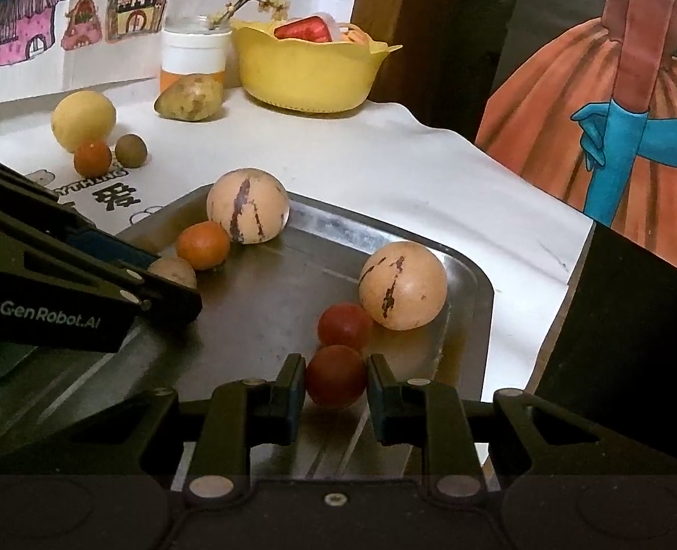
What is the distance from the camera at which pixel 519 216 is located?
0.378 m

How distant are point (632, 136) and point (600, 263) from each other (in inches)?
9.85

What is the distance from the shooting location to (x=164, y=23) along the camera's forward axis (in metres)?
0.400

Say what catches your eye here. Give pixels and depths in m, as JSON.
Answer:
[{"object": "dark red tomato", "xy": [336, 376], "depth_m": 0.142}]

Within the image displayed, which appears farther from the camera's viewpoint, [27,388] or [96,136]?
[96,136]

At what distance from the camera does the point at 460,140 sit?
1.719 feet

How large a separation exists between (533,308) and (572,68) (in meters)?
0.566

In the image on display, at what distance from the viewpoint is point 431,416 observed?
0.083m

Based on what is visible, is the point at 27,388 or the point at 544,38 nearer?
the point at 27,388

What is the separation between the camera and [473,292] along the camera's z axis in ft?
0.766

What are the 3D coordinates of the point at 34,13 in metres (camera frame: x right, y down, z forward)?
(-0.295, -0.252, 0.268)

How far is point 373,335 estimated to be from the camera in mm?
208

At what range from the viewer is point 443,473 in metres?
0.061

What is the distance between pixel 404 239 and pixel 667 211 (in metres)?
0.629

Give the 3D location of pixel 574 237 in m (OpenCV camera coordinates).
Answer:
(0.234, -0.036, 0.371)

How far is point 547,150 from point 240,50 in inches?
21.59

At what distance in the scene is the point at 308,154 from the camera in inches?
15.42

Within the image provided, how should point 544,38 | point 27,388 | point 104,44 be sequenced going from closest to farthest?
point 27,388, point 104,44, point 544,38
